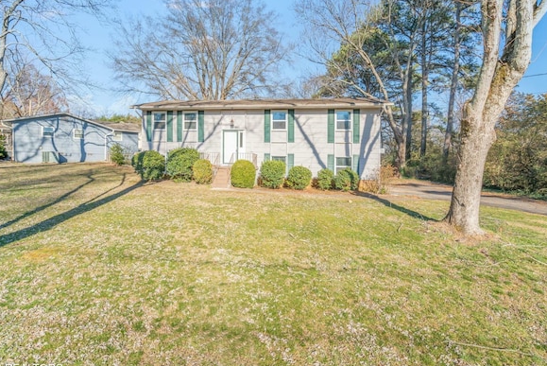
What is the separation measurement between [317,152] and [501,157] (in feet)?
32.8

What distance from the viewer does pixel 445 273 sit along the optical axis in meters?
4.07

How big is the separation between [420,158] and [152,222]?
74.1 ft

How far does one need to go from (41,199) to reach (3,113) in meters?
35.0

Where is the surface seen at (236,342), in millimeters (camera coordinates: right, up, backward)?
(-366, -1595, -2552)

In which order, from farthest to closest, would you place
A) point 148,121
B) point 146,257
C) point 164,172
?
point 148,121 → point 164,172 → point 146,257

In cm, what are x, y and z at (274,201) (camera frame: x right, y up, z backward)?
(4, -66, -882)

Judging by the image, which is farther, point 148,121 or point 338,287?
point 148,121

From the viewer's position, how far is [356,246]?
16.7ft

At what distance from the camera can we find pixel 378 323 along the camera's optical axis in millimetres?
2873

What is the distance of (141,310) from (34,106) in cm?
4415

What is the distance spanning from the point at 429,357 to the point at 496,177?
16.0 meters

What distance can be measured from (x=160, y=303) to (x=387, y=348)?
2614 mm

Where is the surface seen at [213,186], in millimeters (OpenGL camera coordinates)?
(-2682, -179, -11647)

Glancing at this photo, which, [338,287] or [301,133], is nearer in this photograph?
[338,287]

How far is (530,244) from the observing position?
5.26 m

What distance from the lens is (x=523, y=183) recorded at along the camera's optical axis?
42.4 ft

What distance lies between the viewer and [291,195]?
1045 cm

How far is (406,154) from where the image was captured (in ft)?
81.0

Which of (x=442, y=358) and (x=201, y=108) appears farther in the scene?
(x=201, y=108)

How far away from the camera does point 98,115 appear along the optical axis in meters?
42.5

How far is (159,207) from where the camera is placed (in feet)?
24.8

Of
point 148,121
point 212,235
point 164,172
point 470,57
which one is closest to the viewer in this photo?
point 212,235
